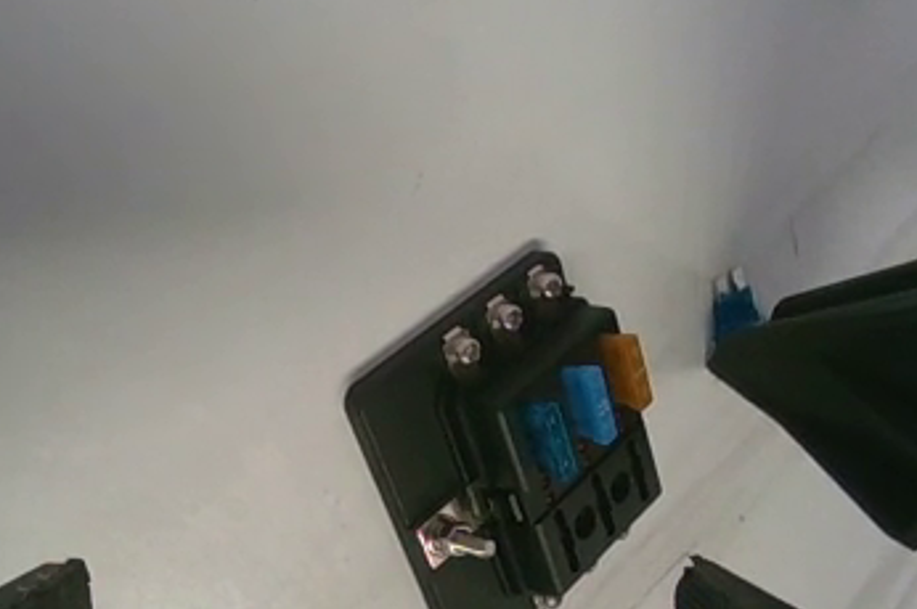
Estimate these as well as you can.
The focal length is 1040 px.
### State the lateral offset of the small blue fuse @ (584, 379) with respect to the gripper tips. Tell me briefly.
Roughly 0.05 m right.

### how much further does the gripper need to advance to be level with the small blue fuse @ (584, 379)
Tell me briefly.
Estimated 0.08 m.

